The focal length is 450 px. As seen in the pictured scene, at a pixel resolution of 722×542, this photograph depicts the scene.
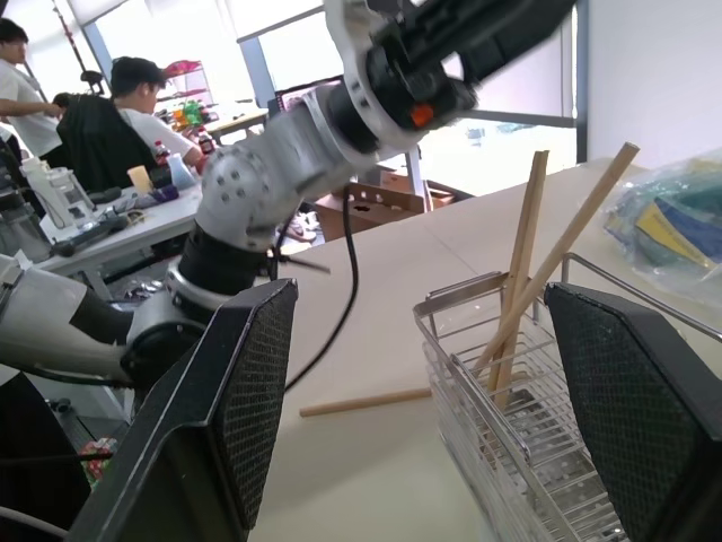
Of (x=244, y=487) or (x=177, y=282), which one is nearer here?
(x=244, y=487)

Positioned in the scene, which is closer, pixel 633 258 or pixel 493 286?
pixel 493 286

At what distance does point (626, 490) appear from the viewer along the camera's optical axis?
71 millimetres

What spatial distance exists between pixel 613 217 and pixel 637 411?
0.568 metres

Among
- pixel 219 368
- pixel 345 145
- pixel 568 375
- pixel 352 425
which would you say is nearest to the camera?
pixel 219 368

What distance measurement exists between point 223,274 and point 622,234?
1.560ft

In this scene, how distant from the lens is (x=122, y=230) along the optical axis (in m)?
1.166

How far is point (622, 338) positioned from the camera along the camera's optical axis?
72mm

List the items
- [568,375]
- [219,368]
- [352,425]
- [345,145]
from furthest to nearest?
[352,425]
[345,145]
[568,375]
[219,368]

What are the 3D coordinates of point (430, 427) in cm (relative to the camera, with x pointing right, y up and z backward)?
(6.6, -13.8, -39.3)

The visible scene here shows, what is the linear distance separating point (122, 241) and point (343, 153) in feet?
3.403

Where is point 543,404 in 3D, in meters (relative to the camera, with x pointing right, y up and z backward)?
(0.147, -0.105, -0.348)

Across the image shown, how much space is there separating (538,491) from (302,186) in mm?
195

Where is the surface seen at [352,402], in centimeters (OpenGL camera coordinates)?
(-0.3, -12.7, -43.3)

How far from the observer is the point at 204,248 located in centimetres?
29.2

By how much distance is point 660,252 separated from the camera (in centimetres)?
49.0

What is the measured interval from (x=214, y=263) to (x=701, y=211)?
1.742 ft

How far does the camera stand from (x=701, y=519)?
60 millimetres

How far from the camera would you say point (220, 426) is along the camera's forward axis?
5.9cm

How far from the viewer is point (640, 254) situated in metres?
0.503

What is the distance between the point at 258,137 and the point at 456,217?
0.544 metres

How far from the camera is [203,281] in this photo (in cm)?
29.8
